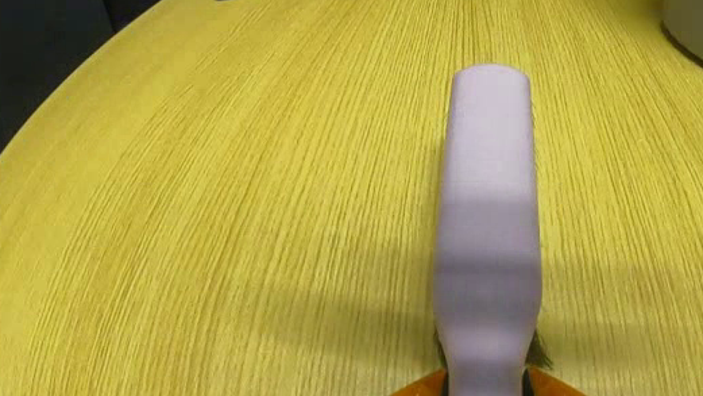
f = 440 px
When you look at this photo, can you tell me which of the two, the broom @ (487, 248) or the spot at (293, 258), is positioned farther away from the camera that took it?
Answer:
spot at (293, 258)
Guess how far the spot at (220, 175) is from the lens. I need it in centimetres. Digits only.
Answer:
23.1
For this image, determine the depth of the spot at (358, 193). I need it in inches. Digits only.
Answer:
8.0
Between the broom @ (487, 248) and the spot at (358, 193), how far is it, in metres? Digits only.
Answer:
0.088
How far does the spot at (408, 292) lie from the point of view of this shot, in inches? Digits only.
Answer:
6.6
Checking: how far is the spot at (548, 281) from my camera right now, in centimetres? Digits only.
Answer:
15.5
